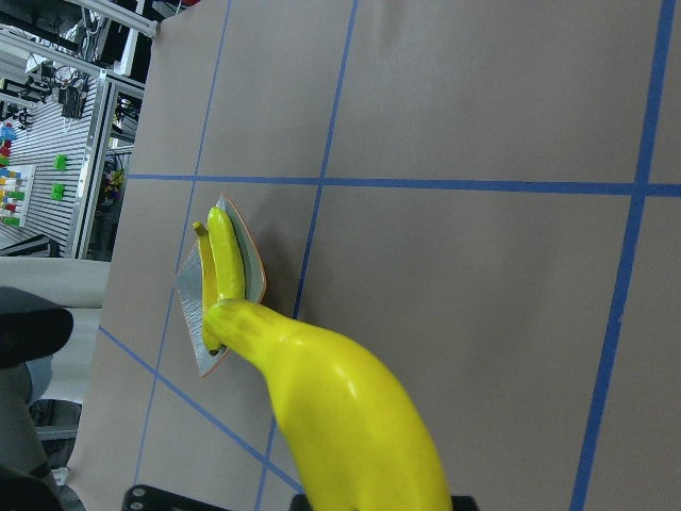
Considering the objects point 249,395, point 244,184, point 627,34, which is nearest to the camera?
point 627,34

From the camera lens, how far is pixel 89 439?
1210 millimetres

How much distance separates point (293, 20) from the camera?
2.620 ft

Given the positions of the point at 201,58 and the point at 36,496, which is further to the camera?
the point at 201,58

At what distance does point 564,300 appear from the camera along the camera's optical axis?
1.370 ft

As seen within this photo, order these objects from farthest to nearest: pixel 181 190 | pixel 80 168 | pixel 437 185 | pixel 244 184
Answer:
pixel 80 168 → pixel 181 190 → pixel 244 184 → pixel 437 185

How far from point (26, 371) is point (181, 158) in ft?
2.587

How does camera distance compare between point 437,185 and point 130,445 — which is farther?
point 130,445

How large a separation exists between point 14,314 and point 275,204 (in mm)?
588

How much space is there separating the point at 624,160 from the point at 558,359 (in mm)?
172

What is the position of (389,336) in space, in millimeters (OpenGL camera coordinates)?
(55, -94, -553)

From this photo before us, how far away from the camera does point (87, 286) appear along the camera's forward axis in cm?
165.5

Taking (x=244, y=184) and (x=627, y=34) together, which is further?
(x=244, y=184)

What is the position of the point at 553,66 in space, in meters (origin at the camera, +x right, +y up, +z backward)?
(0.198, 0.174, -0.455)

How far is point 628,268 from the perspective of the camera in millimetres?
384

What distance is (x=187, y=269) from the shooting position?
2.679 feet

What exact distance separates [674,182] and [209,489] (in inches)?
29.77

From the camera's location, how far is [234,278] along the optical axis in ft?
2.331

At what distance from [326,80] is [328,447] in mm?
646

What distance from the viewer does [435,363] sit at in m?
0.504

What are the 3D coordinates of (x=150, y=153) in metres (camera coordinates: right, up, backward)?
(-0.460, 0.242, -1.187)

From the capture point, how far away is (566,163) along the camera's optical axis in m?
0.433

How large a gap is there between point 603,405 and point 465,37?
391 mm
